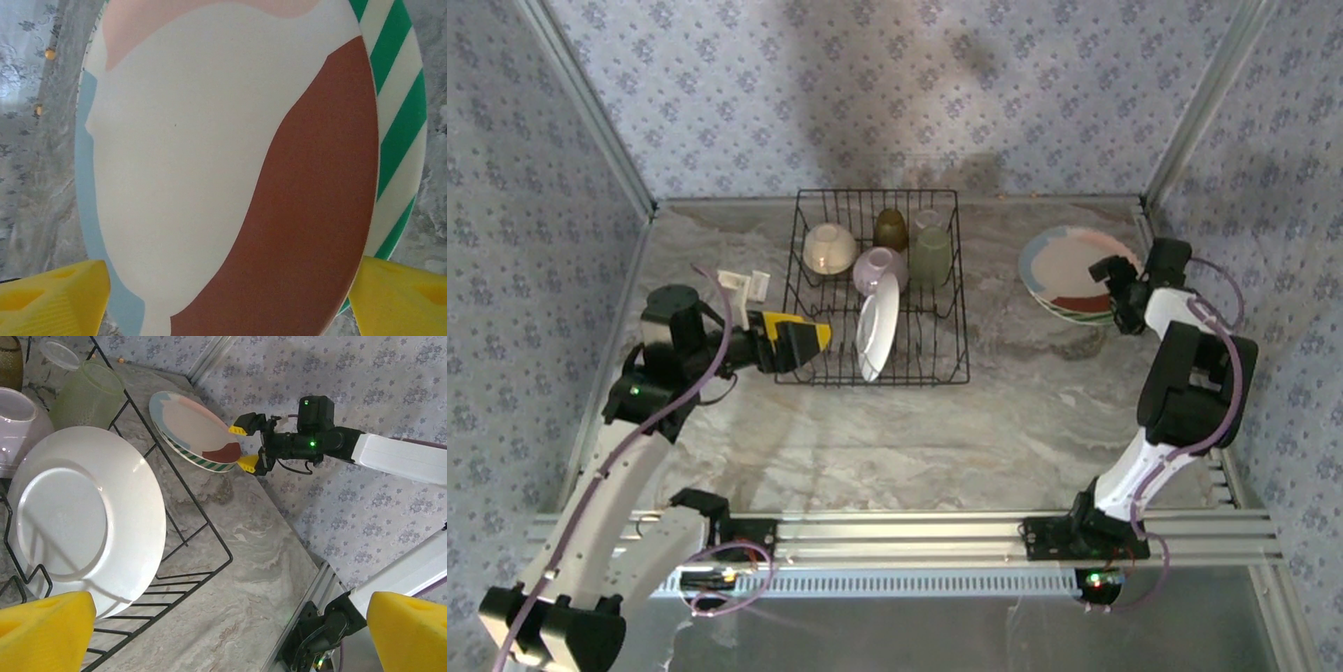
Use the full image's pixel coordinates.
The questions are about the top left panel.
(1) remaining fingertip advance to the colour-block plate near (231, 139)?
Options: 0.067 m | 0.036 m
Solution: 0.067 m
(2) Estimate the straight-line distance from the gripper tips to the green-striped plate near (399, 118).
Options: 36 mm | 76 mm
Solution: 76 mm
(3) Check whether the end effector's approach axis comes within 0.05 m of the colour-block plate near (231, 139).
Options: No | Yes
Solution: Yes
